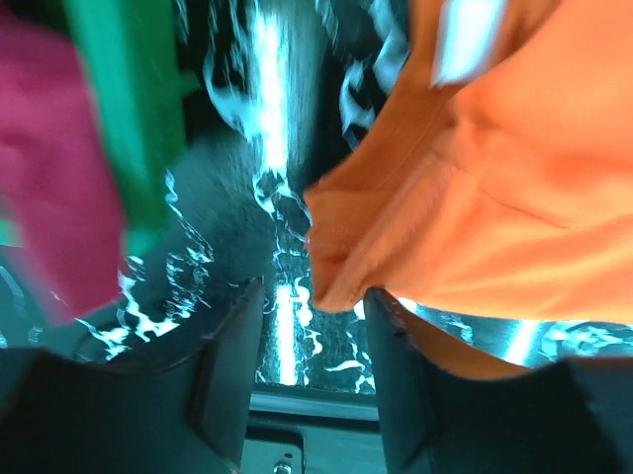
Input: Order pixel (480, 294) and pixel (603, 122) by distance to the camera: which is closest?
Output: pixel (603, 122)
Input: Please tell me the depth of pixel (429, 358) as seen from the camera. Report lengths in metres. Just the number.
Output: 0.075
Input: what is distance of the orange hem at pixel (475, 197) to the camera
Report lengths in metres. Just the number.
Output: 0.144
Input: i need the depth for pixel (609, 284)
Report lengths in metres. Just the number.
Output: 0.162
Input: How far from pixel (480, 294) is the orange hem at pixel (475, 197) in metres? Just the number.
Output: 0.045
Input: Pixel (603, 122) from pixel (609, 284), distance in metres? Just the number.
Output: 0.071
